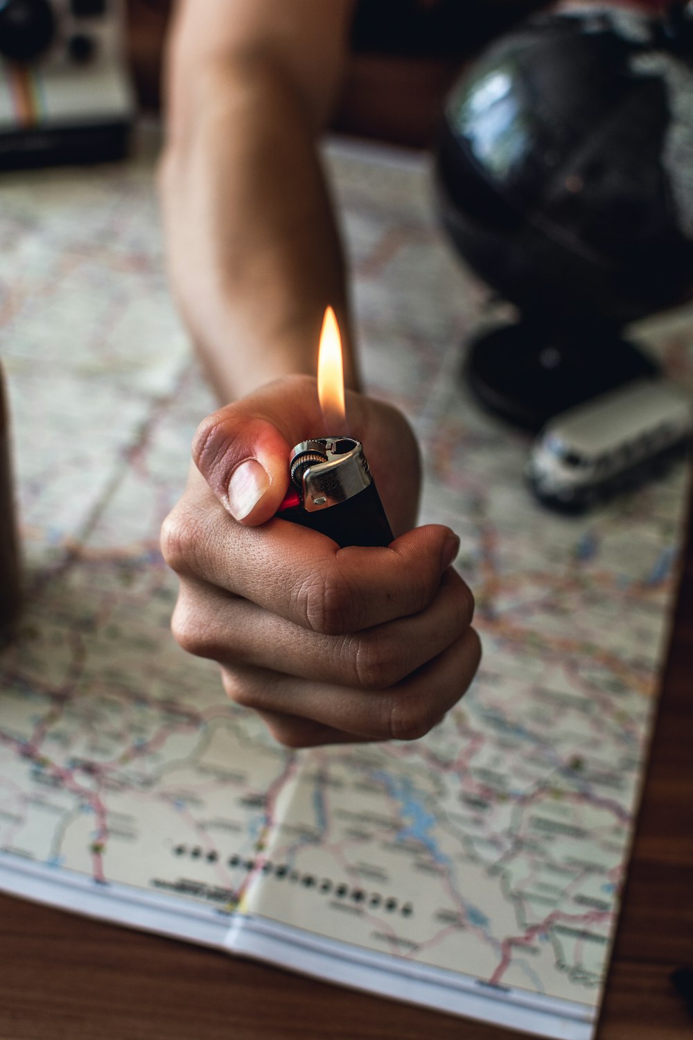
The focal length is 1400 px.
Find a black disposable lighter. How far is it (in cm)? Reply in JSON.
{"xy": [336, 493], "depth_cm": 35.2}
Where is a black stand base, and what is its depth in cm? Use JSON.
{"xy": [549, 367], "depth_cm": 64.0}
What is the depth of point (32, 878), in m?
0.435
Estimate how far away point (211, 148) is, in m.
0.626
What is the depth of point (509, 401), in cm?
62.8
